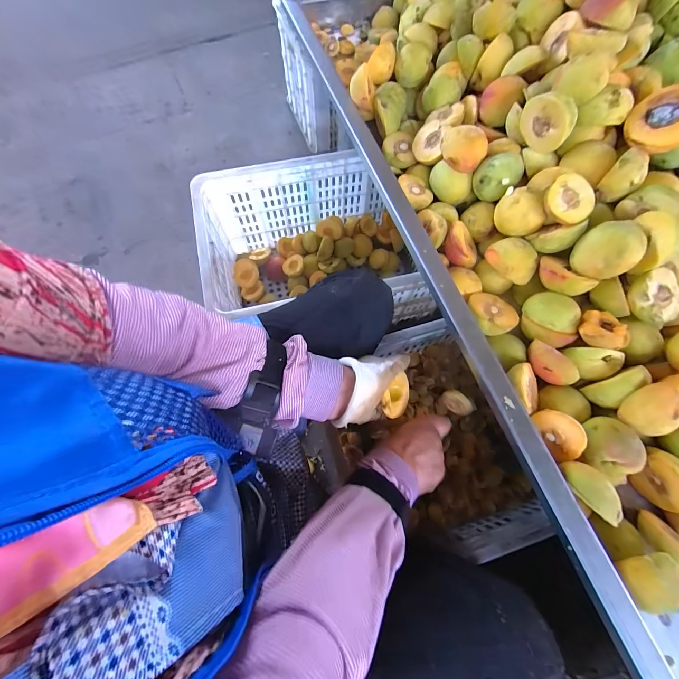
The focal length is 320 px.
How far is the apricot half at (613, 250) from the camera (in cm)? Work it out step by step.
Edge pixels: (571, 251), (646, 251)
Actual span ~ 8.5 cm
Span in the image = 646 - 571 = 75 px
Depth = focal length * actual span / span in the image = 320 * 8.5 / 75 = 36.3 cm
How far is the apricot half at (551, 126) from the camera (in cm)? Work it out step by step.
Edge pixels: (548, 92), (548, 153)
Actual span ~ 7.6 cm
Span in the image = 153 - 92 = 61 px
Depth = focal length * actual span / span in the image = 320 * 7.6 / 61 = 39.9 cm
